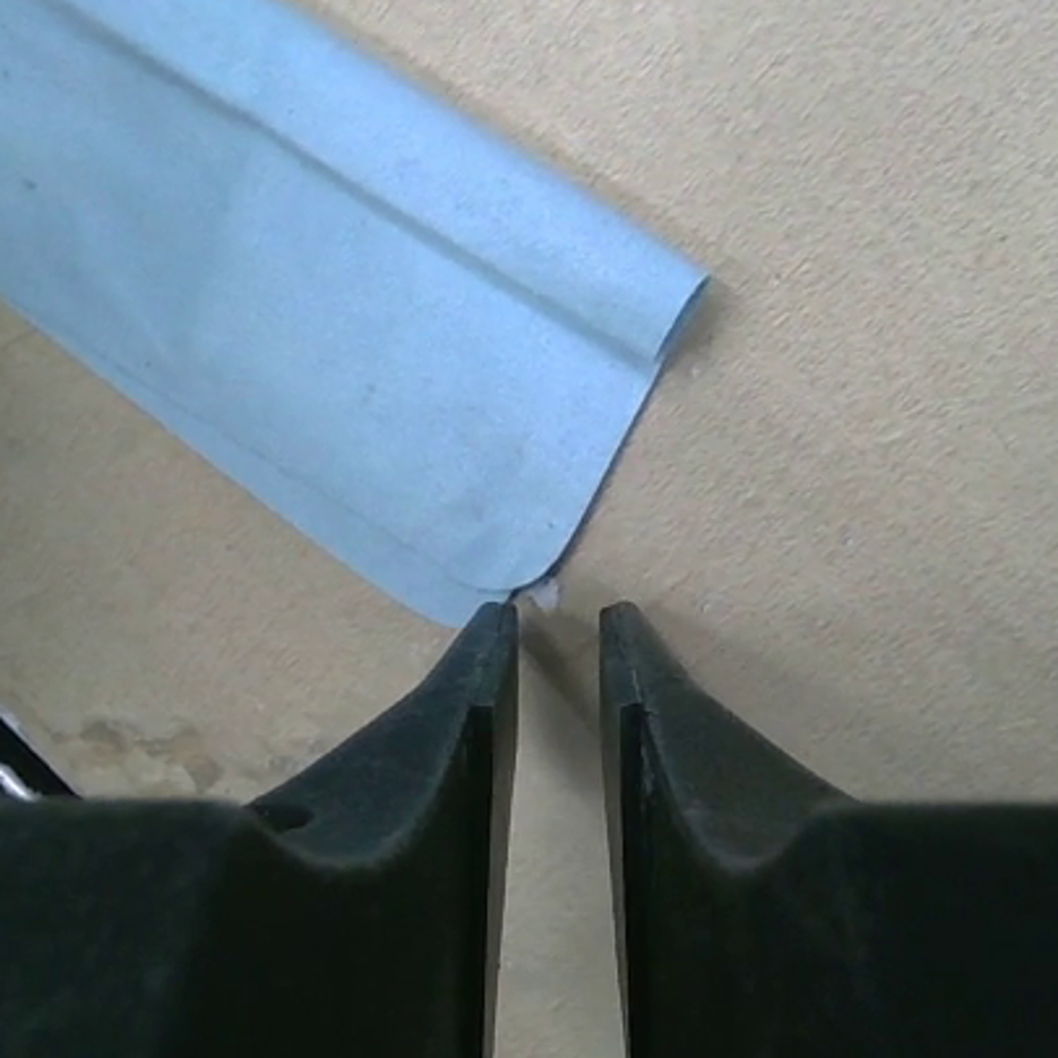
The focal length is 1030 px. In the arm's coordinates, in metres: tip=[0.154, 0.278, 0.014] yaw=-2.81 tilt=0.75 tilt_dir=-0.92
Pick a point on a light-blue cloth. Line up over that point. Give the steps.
Light-blue cloth: at (355, 295)
Going straight down, the gripper lands at: (569, 615)
Error right in the picture: about -0.032 m
Error up in the picture: about 0.047 m
Picture right, in the arm's axes = (cos(yaw), sin(yaw)) = (cos(-2.81), sin(-2.81)) = (-0.946, -0.326)
Picture up, in the arm's axes = (-sin(yaw), cos(yaw)) = (0.326, -0.946)
Move = error right * picture right + error up * picture up = -0.032 * (-0.946, -0.326) + 0.047 * (0.326, -0.946) = (0.046, -0.034) m
Target = tip + move = (0.154, 0.278) + (0.046, -0.034) = (0.200, 0.244) m
Distance to move = sqrt(0.046^2 + (-0.034)^2) = 0.057 m
Lined up to begin with (within 0.02 m)? 0.057 >= 0.02, so no
